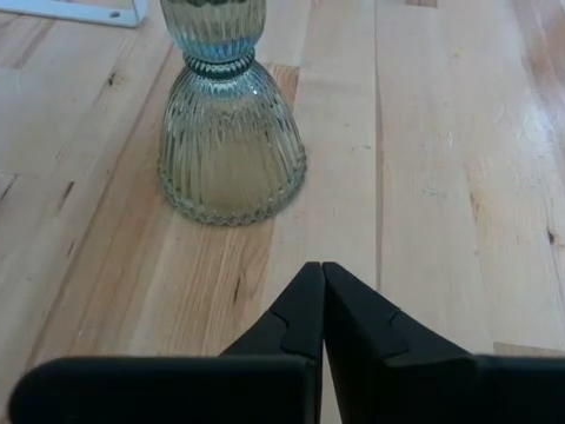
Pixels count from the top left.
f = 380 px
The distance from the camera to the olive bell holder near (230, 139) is 16.1 centimeters.
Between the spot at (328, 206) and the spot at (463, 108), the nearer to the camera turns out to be the spot at (328, 206).
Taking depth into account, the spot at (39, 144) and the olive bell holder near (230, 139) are 10.8 centimeters apart.
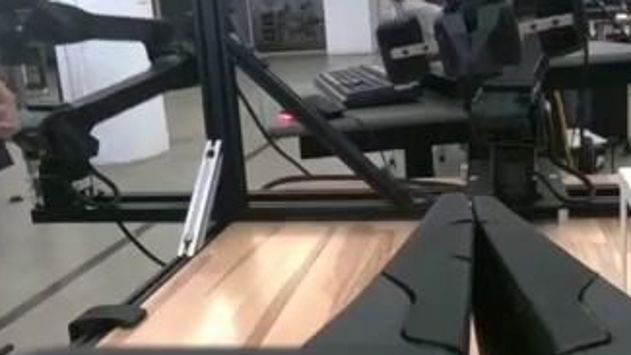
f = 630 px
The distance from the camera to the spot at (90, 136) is 86.0 centimeters.
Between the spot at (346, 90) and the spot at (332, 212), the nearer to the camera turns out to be the spot at (332, 212).
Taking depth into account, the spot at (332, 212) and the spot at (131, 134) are 294.7 centimeters apart.
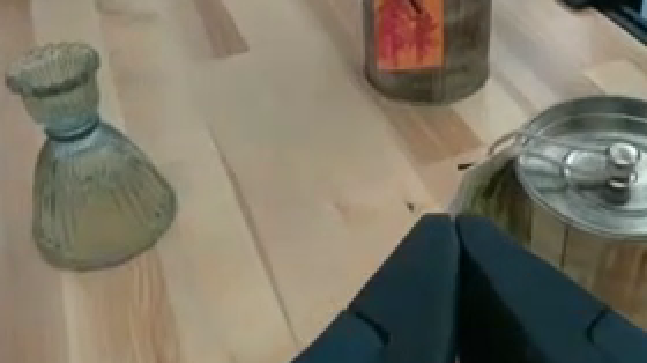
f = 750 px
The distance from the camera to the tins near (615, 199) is 25.6 centimeters.
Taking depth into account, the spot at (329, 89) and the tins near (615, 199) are 25.2 centimeters apart.
